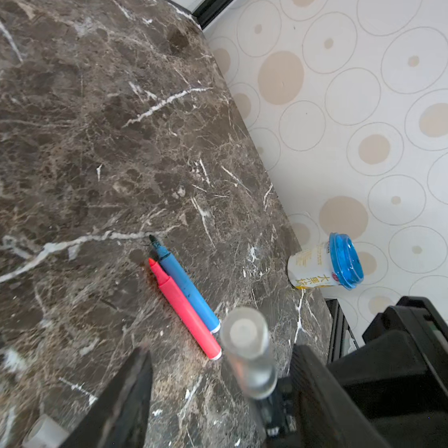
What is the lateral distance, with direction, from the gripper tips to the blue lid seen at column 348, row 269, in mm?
211 millimeters right

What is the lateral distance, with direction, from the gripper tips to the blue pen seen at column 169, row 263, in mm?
51 millimeters left

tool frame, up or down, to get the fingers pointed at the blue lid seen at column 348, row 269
down

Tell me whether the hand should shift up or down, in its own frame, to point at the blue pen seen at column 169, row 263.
down

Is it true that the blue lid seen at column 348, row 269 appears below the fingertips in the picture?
no

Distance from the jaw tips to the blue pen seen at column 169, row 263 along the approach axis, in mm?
157 millimeters

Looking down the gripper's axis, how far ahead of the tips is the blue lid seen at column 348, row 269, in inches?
11.5 inches

